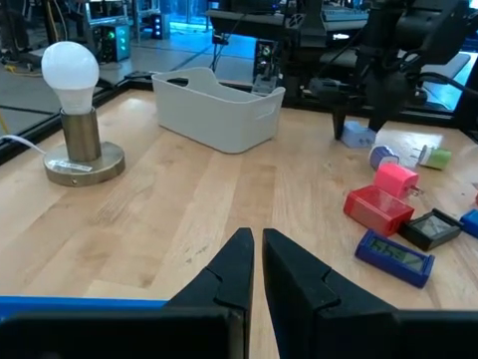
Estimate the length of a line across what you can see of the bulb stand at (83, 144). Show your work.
Physical span ≈ 8.4 cm
Edge pixels: (83, 115), (85, 186)
Span in pixels = √((85 − 83)² + (186 − 115)²) = 71 px
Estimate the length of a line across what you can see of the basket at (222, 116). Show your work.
Physical span ≈ 20.9 cm
Edge pixels: (156, 94), (277, 126)
Span in pixels = √((277 − 156)² + (126 − 94)²) = 125 px
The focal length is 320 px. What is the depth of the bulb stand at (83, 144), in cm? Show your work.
Depth = focal length × physical span ÷ span in pixels = 320 × 8.4 ÷ 71 = 37.9 cm
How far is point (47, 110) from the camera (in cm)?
275.4
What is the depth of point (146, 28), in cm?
492.4
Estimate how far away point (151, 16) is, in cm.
487.8
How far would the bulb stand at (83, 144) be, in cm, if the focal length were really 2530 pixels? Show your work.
Depth = focal length × physical span ÷ span in pixels = 2530 × 8.4 ÷ 71 = 299.3 cm
